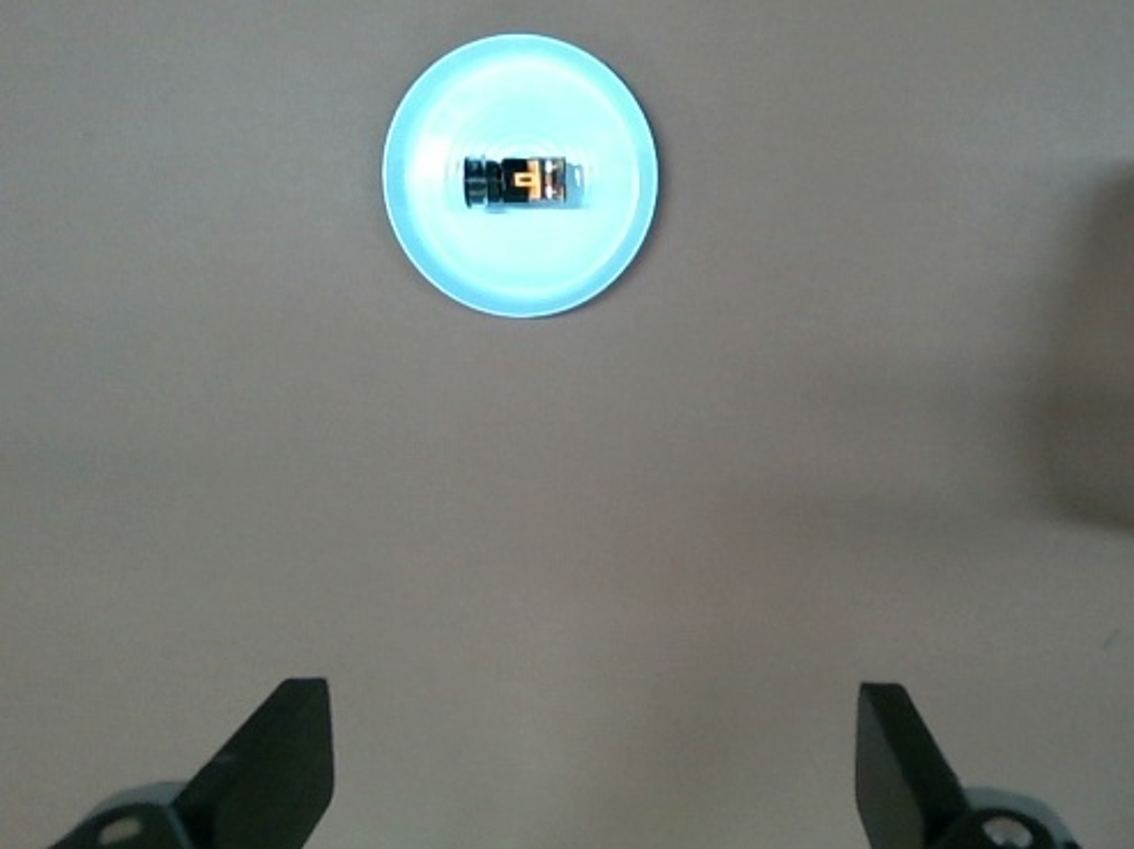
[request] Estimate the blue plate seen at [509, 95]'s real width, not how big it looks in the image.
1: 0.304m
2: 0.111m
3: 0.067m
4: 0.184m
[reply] 4: 0.184m
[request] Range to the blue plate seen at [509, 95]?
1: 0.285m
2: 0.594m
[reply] 2: 0.594m
